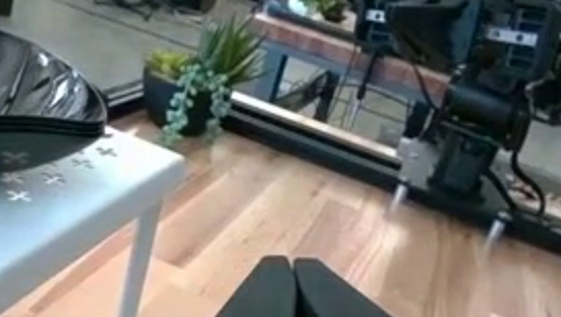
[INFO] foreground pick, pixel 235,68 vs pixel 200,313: pixel 200,313
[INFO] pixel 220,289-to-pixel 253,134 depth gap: 31.1 centimeters
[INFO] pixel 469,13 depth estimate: 56.0 centimeters
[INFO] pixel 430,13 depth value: 55.9 centimeters
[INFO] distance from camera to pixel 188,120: 69.4 centimeters
